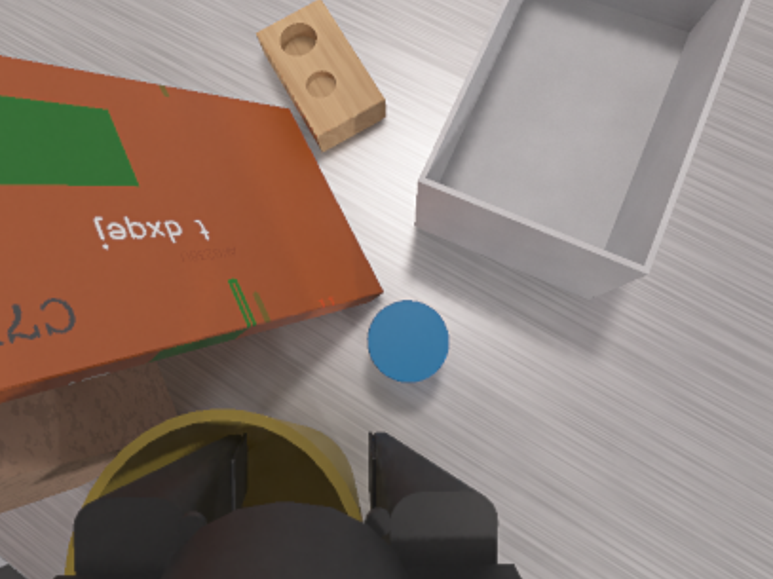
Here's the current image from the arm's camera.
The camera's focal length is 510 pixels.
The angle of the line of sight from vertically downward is 10 degrees.
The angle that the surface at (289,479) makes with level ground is 0 degrees.
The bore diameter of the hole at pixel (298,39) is 2cm.
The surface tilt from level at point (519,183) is 0 degrees.
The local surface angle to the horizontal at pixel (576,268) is 90 degrees.
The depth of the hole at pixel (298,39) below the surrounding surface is 1cm.
